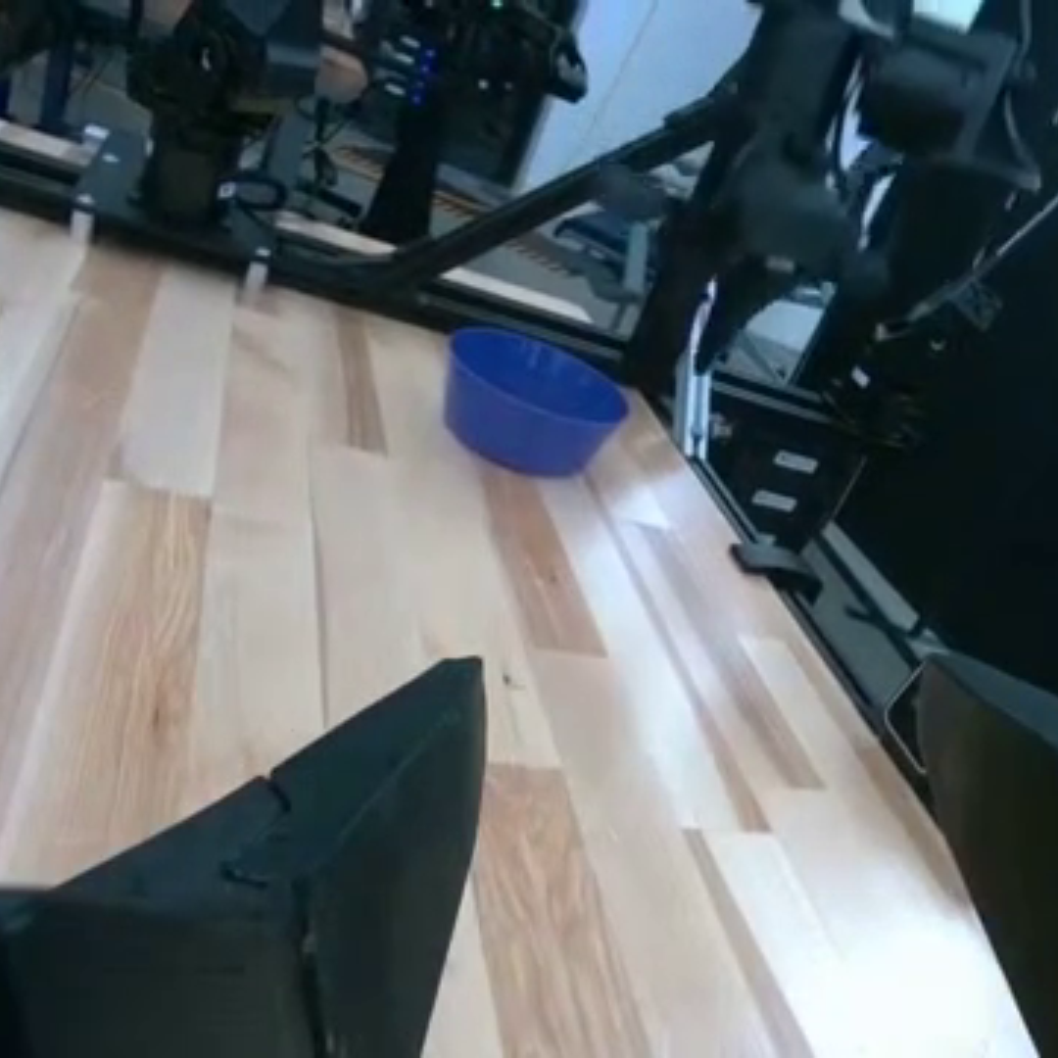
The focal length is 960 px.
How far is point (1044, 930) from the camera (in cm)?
8.2
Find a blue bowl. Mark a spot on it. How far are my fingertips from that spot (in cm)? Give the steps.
Where the fingertips would meet: pixel (715, 705), depth ≈ 11.0 cm
Blue bowl: pixel (539, 436), depth ≈ 56.0 cm
Ahead = object depth - fingertip depth = 56.0 - 11.0 = 45.0 cm
Right of the fingertips ≈ -6.1 cm
Down from the fingertips ≈ -7.9 cm
Total distance = sqrt(ahead^2 + right^2 + down^2) = sqrt(45.0^2 + (-6.1)^2 + (-7.9)^2) = 46.1 cm
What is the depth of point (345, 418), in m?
0.543
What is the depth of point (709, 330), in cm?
73.9
